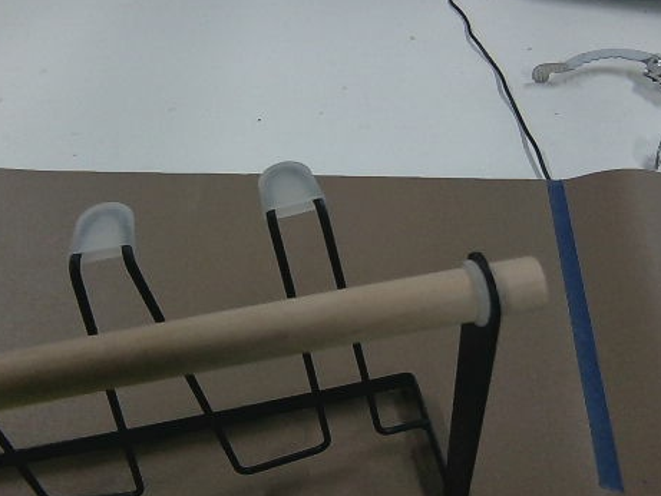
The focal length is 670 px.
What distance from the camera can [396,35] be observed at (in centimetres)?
71.9

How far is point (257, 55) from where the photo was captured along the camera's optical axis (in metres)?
0.71

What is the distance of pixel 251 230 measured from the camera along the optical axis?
418 mm

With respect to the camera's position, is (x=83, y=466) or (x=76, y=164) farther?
(x=76, y=164)

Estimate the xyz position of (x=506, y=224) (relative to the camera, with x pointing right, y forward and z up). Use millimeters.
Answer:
(107, 407, 15)

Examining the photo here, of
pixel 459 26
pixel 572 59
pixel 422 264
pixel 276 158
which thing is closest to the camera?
pixel 422 264

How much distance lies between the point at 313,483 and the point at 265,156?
35.7 centimetres

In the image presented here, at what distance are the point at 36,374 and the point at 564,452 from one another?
0.25 m

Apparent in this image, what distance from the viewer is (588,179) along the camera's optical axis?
424mm

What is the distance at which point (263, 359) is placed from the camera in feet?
0.55

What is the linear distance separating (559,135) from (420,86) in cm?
14.4

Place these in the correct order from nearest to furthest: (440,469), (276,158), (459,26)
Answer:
(440,469)
(276,158)
(459,26)

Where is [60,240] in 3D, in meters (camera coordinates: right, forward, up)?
(-0.171, 0.423, 0.005)

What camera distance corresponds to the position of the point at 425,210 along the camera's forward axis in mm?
418

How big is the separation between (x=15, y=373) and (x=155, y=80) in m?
0.58

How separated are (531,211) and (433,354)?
120 mm

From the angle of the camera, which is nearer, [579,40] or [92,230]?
[92,230]

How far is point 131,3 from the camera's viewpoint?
799 mm

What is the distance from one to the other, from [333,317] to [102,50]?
67.0cm

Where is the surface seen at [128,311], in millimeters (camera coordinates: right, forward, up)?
(-116, 385, -37)

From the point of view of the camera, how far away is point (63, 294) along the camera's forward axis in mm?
396

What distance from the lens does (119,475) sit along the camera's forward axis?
0.32 meters

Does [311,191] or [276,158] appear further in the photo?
[276,158]
